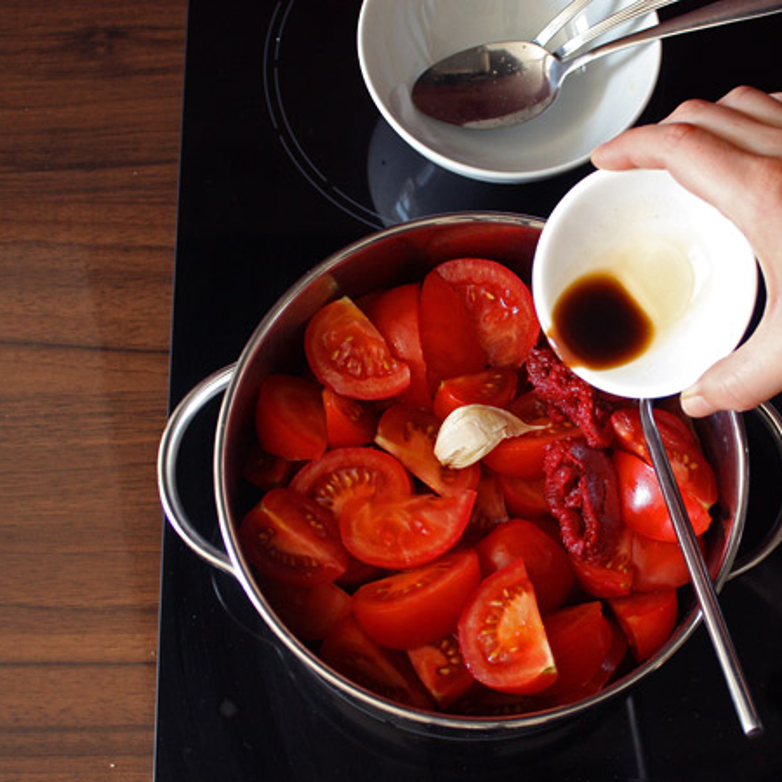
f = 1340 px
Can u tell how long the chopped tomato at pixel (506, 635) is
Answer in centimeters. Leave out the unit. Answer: 5.4
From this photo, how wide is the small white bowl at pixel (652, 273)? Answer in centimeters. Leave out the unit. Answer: 9.7
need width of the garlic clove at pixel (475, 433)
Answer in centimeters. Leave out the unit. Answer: 2.4
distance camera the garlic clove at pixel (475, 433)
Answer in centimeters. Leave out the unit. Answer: 59.6
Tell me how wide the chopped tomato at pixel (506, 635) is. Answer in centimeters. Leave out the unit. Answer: 3.7
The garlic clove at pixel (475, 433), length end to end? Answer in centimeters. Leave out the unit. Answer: 4.8
